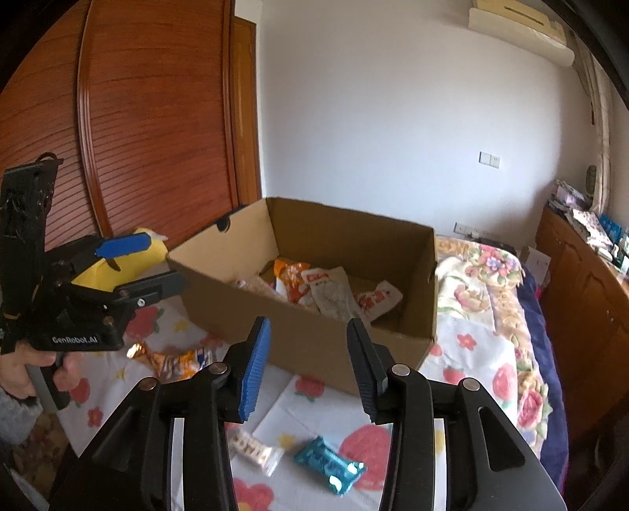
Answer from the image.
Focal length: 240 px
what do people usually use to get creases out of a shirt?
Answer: an iron or steamer
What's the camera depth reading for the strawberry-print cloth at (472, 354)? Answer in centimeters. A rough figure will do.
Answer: Roughly 27 cm
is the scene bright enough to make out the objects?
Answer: yes, well lit
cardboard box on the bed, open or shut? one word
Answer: open
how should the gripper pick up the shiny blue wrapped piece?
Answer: Close gently across its middle so the wrapper doesn't tear or slip.
